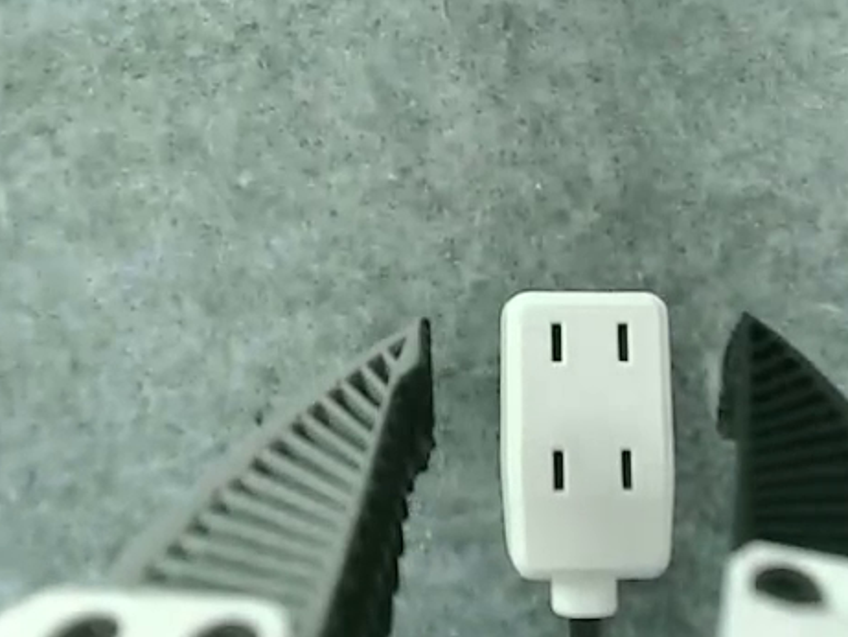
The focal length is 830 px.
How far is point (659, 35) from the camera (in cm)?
18.9
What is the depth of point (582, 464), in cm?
14.4
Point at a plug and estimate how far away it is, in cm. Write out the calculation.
Location: (587, 464)
Edge pixels: (501, 455), (672, 455)
Apparent size = 672 - 501 = 171 px
Actual size ~ 3.0 cm
Distance = focal length * actual size / apparent size = 830 * 3.0 / 171 = 14.6 cm
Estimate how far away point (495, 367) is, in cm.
16.6
